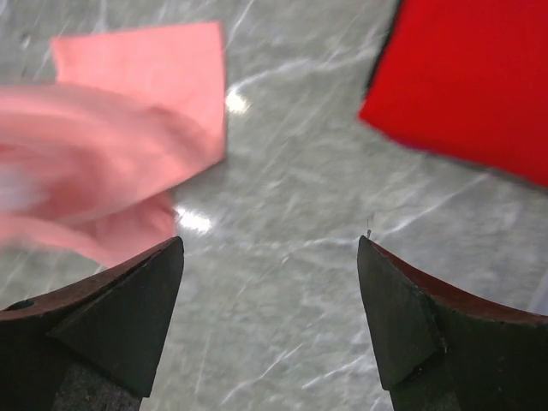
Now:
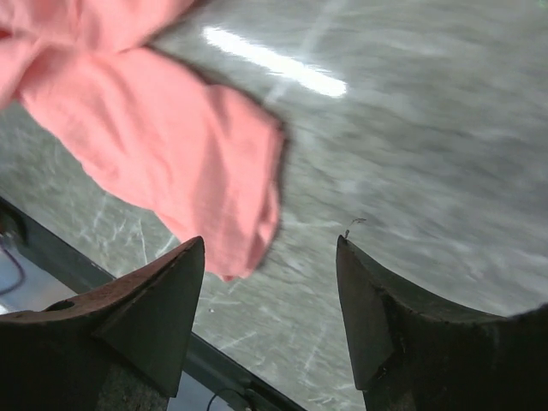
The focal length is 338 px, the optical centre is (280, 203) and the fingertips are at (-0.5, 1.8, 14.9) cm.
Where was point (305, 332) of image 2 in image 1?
[194, 349]
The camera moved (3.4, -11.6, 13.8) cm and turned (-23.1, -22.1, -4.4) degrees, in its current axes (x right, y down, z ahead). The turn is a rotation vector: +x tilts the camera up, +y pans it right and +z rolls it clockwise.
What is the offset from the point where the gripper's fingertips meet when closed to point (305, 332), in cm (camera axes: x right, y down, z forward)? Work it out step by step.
Same point in image 1: (194, 349)
Lens distortion: small
Without the rotation = (194, 349) rotated by (23.1, 22.1, 4.4) degrees = (325, 200)
Shift in y = 200 - 332 = -132 px
Pixels from centre = 200 - 203 = -3 px
Depth = (focal length * move down - pixels from centre * move ahead) / shift = (338 * (-11.6) - (-3) * 13.8) / (-132) = (-3920.8 - (-41.4)) / (-132) = -3879.4 / (-132) = 29.4 cm
Right of the camera = (x - centre x) * depth / focal length = (305 - 280) * 29.4 / 338 = 2.2 cm
Down from the camera = (y - centre y) * depth / focal length = (332 - 203) * 29.4 / 338 = 11.2 cm
Offset = (right, down, depth) - fingertips = (2.2, 11.2, 29.4) - (-0.5, 1.8, 14.9) = (2.7, 9.4, 14.5) cm
Between the fingers? no
